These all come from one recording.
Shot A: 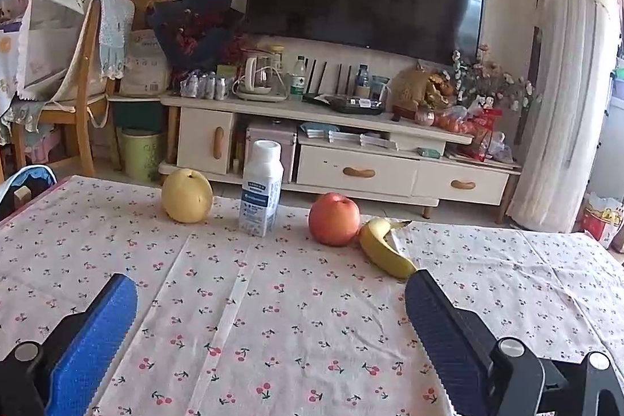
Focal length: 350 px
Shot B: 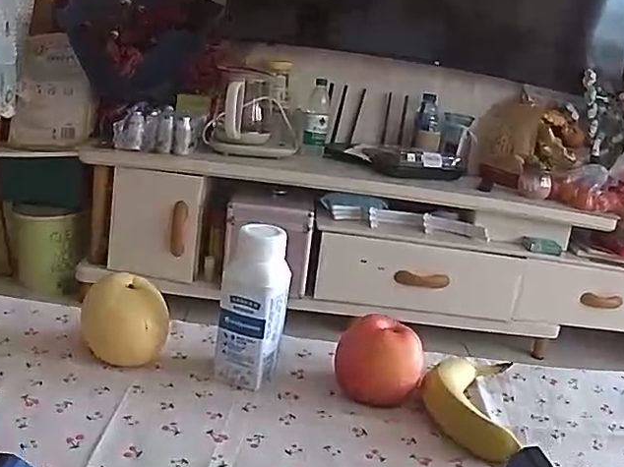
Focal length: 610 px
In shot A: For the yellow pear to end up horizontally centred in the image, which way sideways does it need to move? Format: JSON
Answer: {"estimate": "right"}
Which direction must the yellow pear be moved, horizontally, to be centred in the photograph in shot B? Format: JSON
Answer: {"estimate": "right"}
